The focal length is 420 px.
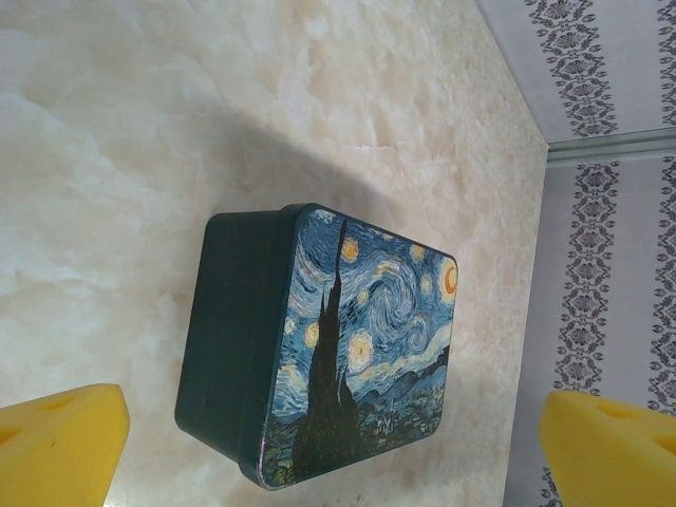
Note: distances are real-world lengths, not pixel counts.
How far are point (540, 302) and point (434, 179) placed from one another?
18.53 inches

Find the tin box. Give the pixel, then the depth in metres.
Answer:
[327,349], 0.202 metres

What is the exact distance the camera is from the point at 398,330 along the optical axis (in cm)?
25.1

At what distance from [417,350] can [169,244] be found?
16.4 centimetres

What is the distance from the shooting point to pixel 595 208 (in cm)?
76.7

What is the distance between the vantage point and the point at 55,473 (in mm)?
71

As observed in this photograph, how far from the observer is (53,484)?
0.234ft

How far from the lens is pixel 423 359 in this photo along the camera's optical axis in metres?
0.275

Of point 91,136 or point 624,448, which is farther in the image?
point 91,136

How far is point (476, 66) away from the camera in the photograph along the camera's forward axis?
0.512 meters

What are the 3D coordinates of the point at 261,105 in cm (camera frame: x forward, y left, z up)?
(26.0, 4.4, 9.5)

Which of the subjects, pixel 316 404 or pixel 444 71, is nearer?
pixel 316 404

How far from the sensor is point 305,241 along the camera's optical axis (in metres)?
0.187

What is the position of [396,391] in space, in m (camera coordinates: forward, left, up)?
(0.251, -0.040, -0.081)

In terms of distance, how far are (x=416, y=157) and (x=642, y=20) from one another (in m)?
0.397

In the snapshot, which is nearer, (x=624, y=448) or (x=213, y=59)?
(x=624, y=448)

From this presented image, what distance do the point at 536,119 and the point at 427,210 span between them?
454 millimetres

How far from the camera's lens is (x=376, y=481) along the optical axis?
376 millimetres
